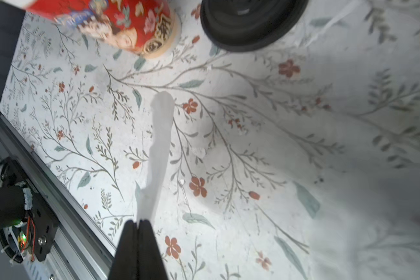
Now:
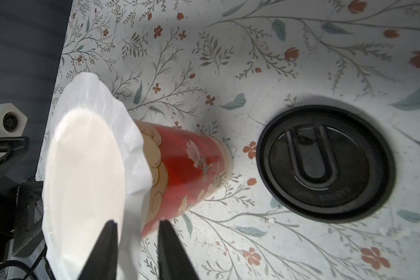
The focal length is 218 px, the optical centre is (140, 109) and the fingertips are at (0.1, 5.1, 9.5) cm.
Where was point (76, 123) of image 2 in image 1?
out of view
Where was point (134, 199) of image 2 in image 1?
out of view
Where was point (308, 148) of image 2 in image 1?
out of view
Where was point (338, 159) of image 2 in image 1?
out of view
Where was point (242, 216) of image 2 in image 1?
[185, 73]
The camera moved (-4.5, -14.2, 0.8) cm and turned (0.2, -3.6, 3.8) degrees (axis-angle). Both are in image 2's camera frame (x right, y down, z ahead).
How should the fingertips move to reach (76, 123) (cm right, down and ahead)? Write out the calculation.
In image 1: out of view, so can't triangulate
Depth ~ 13.5 cm
Right of the camera = (x - centre x) * depth / focal length = (76 - 140) * 13.5 / 218 = -4.0 cm
Down from the camera = (y - centre y) * depth / focal length = (123 - 109) * 13.5 / 218 = 0.9 cm
From the fingertips = (right, down, depth) - fingertips = (-4.0, 0.9, 13.5) - (0.1, 5.1, 9.5) = (-4.1, -4.2, 4.0) cm
Between the fingers? no
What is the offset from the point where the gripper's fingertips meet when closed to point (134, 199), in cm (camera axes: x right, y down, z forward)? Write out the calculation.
In image 1: out of view, so can't triangulate
Depth ~ 9.8 cm
Right of the camera ~ -0.3 cm
Down from the camera ~ 3.7 cm
From the fingertips = (right, down, depth) - fingertips = (-0.3, 3.7, 9.8) - (0.1, 5.1, 9.5) = (-0.4, -1.4, 0.3) cm
Between the fingers? maybe
